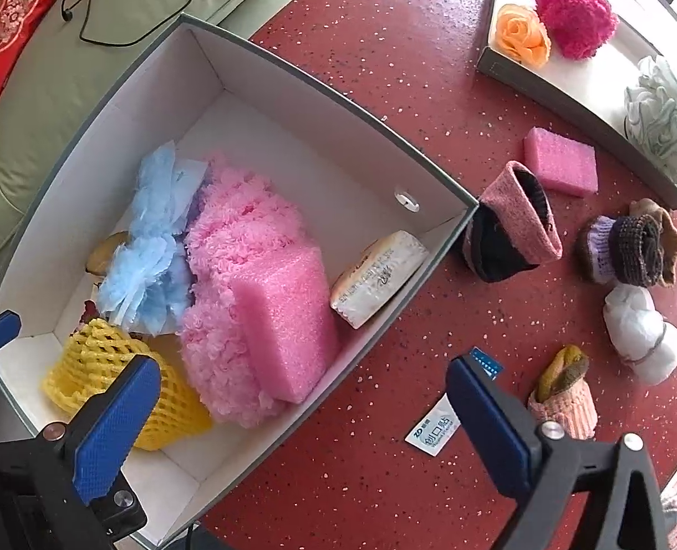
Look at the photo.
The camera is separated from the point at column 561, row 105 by 0.219 m.
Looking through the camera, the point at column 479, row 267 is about 0.207 m away.
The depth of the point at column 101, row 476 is 0.060 m.
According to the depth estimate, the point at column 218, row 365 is 0.167 m from the camera.
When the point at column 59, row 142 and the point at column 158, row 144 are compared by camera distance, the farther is the point at column 59, row 142.
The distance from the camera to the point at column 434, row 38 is 0.240 m.
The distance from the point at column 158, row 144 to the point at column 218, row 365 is 0.169 m.
